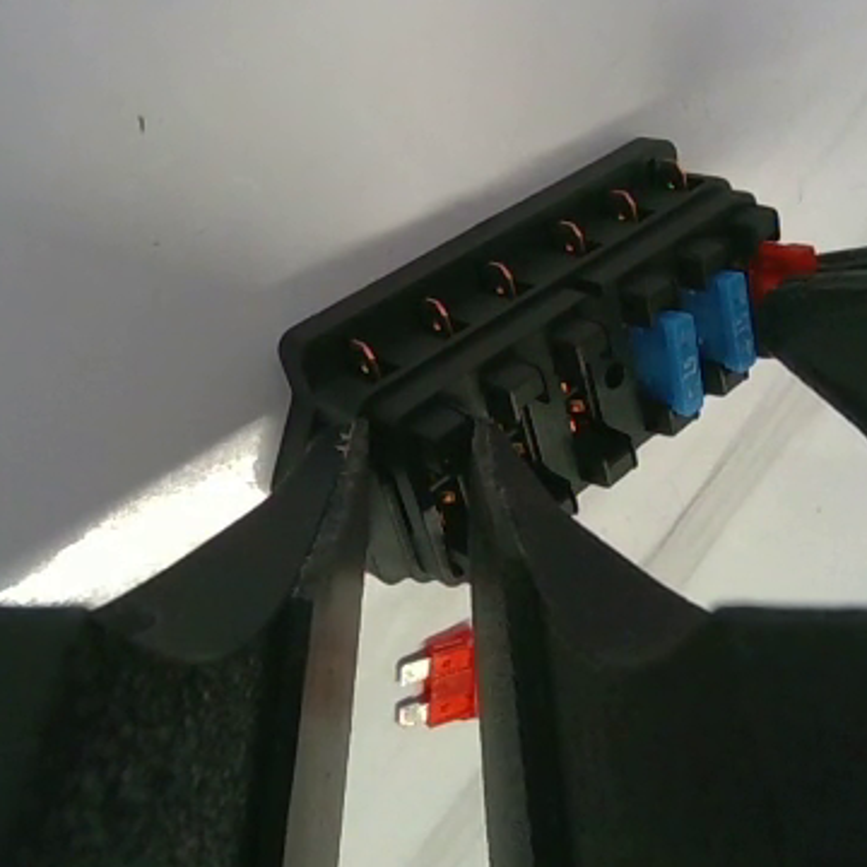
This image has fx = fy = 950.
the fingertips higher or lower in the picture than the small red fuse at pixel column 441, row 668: Higher.
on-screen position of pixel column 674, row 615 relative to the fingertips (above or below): Below.
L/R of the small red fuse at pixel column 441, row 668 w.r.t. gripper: Right.
